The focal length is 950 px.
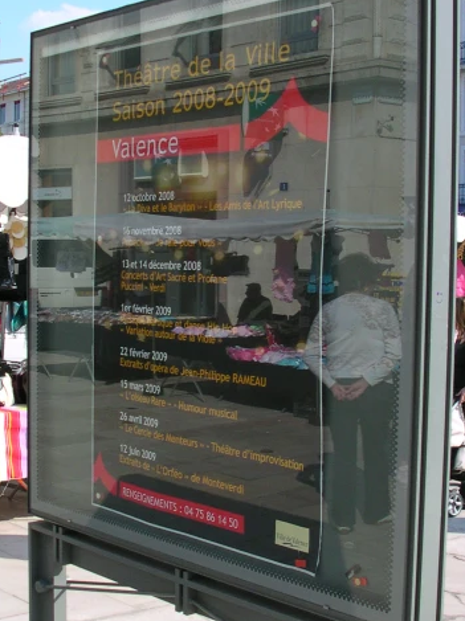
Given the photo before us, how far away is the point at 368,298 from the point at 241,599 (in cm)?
127

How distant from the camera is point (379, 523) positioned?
3.08 meters

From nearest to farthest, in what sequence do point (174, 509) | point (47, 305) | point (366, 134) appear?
point (366, 134)
point (174, 509)
point (47, 305)

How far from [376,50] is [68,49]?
1747mm

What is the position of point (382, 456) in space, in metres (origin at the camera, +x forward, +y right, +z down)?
(3.07, 0.48, 0.47)

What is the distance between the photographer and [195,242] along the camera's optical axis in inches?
145

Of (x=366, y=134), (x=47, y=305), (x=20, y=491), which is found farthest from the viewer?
(x=20, y=491)

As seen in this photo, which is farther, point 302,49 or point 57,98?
point 57,98

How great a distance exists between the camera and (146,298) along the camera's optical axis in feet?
12.8

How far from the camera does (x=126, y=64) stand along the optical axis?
4012 millimetres

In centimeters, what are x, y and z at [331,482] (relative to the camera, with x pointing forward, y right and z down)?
(321, 34, 58)

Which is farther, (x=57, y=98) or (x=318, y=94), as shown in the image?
(x=57, y=98)

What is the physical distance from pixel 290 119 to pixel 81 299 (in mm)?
1395

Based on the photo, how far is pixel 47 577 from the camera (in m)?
4.54

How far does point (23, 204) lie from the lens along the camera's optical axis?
7.93 meters

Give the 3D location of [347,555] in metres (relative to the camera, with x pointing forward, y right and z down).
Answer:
(3.16, 0.39, 0.82)

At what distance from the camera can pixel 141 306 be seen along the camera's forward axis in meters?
3.95

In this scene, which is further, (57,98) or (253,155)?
(57,98)

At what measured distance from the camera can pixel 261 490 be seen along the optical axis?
11.1 feet

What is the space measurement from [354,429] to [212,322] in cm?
75

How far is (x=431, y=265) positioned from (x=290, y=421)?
0.76m

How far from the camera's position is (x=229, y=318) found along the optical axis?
3.54 m

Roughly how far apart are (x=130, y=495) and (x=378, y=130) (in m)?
1.86
